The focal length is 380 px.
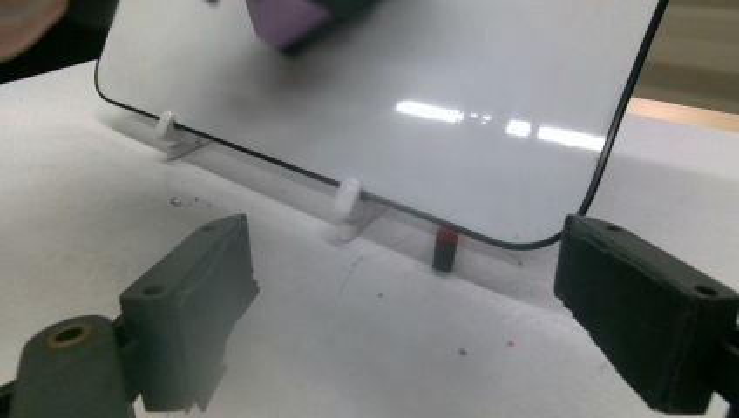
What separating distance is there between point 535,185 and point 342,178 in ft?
0.325

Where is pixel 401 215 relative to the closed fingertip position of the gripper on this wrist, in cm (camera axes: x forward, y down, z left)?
(12.0, -0.5, -1.2)

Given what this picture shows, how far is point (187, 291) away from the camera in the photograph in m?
0.065

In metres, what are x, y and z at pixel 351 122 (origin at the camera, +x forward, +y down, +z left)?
(0.212, -0.049, 0.009)

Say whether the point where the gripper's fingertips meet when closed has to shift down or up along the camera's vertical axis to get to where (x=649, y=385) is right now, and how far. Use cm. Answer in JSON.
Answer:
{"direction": "down", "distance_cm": 2.5}

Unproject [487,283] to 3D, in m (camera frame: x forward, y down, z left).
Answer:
(0.189, 0.037, -0.060)

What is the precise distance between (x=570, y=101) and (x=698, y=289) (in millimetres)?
124

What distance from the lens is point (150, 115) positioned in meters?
0.292

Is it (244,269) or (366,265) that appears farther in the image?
(366,265)

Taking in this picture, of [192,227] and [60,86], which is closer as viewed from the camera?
[192,227]

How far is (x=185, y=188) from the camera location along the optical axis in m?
0.259

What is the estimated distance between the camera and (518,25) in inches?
7.03

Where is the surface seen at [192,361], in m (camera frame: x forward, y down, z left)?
(0.068, 0.027, 0.032)

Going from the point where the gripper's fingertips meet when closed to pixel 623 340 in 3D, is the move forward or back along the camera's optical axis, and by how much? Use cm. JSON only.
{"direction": "back", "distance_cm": 3.5}

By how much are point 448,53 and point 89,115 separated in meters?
0.346

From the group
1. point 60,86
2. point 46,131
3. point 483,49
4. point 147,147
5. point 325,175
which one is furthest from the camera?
point 60,86

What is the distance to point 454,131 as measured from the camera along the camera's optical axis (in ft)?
0.614

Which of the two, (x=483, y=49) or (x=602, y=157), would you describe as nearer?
(x=602, y=157)

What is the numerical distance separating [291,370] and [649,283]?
0.132 meters

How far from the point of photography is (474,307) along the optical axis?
178mm

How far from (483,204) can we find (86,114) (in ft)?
1.250

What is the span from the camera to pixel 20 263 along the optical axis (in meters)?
0.209

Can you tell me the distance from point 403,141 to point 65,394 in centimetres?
17.1

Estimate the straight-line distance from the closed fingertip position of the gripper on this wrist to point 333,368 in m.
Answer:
0.076

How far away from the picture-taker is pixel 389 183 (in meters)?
0.199

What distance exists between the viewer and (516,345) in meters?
0.163

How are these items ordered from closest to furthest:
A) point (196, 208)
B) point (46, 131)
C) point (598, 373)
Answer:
point (598, 373) < point (196, 208) < point (46, 131)
